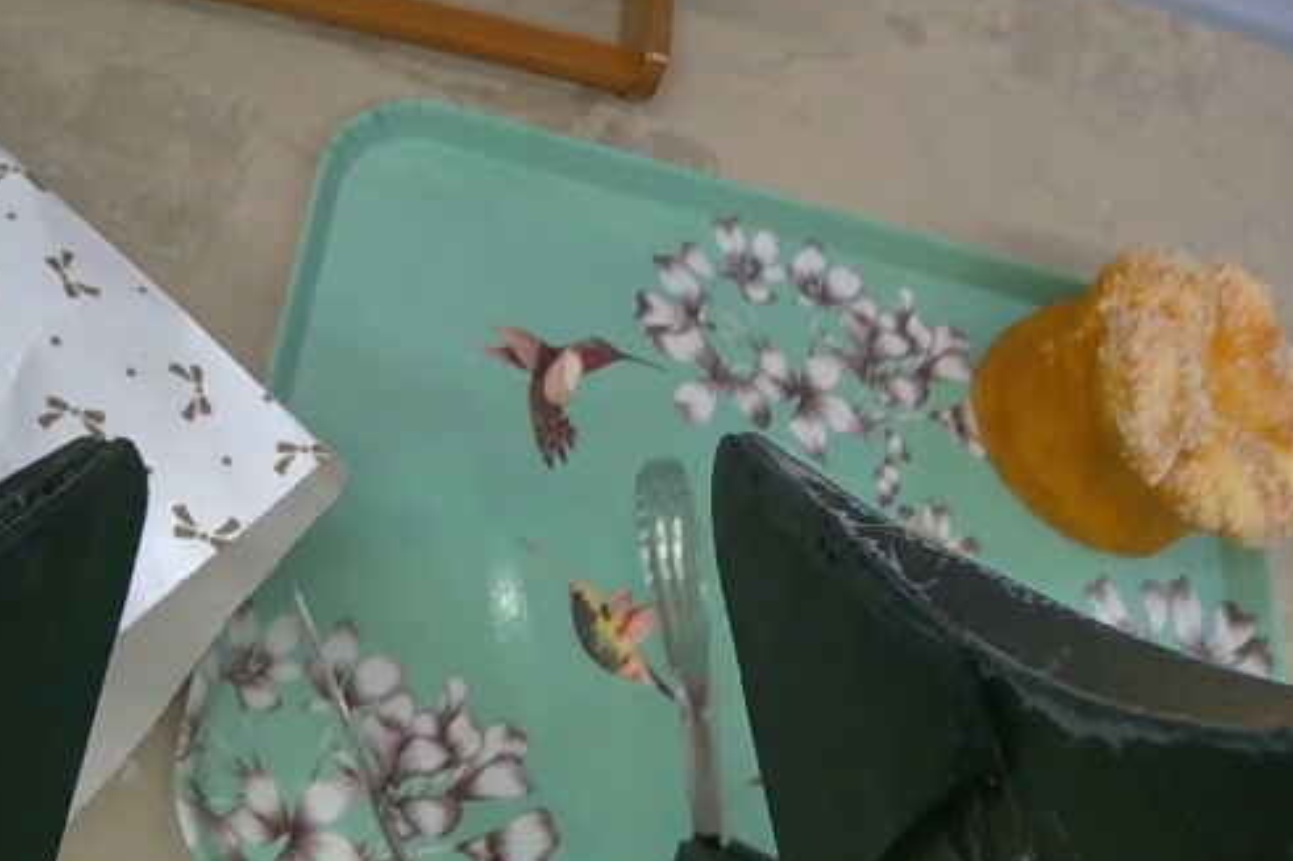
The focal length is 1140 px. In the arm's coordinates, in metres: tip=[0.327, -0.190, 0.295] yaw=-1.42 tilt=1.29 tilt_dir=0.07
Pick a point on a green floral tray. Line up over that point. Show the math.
Green floral tray: at (575, 309)
Spot straight below the gripper: (256, 670)
Error right in the picture ≈ 0.120 m
Error up in the picture ≈ 0.147 m
Picture right, in the arm's axes = (cos(yaw), sin(yaw)) = (cos(-1.42), sin(-1.42)) = (0.150, -0.989)
Picture up, in the arm's axes = (-sin(yaw), cos(yaw)) = (0.989, 0.150)
Move = error right × picture right + error up × picture up = 0.120 × (0.150, -0.989) + 0.147 × (0.989, 0.150) = (0.163, -0.097) m
New position = tip + move = (0.327, -0.190) + (0.163, -0.097) = (0.490, -0.287) m
Distance to move = √(0.163² + (-0.097)²) = 0.190 m
Lined up before moving (within 0.02 m)? 0.190 ≥ 0.02, so no
